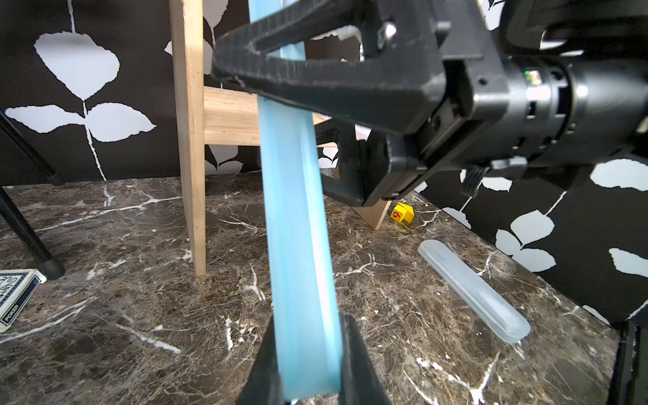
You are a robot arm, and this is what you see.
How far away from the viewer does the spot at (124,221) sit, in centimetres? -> 38.9
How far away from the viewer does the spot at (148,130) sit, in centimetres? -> 48.3
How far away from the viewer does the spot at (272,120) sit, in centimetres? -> 8.6
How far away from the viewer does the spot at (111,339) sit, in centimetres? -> 25.5
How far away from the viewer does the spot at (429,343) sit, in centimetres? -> 34.6
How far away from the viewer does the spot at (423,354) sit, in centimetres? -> 32.8
